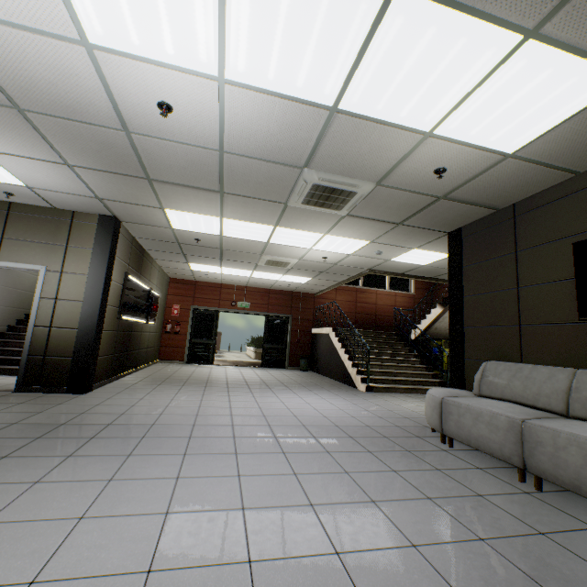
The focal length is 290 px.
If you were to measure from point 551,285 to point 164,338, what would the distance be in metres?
11.3

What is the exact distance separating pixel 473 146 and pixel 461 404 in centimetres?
291

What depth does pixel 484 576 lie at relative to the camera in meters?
1.59

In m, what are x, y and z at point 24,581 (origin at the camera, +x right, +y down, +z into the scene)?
(-1.24, 1.33, 1.35)

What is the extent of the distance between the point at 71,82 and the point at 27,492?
10.9 ft

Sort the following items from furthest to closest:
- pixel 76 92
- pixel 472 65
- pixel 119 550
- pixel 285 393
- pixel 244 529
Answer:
pixel 285 393, pixel 76 92, pixel 472 65, pixel 244 529, pixel 119 550

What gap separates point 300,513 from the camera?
2051 mm

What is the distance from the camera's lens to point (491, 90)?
2373 mm

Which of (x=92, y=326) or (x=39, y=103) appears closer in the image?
(x=39, y=103)

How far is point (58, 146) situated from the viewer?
3.54 metres

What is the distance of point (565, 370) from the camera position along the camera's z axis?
10.4 feet

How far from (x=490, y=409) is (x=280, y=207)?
3.88 meters

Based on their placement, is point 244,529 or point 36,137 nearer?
point 244,529

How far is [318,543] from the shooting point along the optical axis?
5.76 feet

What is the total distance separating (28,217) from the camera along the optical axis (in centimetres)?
532

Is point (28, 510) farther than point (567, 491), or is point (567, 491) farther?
point (567, 491)

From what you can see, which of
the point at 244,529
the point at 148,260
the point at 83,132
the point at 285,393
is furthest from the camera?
the point at 148,260

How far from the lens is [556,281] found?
348cm

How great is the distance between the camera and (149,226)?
6035mm

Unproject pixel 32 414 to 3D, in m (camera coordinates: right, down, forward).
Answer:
(-3.39, 1.57, 3.82)

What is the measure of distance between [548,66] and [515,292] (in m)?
2.70

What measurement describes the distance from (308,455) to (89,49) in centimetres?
410

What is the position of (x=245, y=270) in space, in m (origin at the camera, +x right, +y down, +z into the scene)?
(-1.54, -0.75, 9.39)
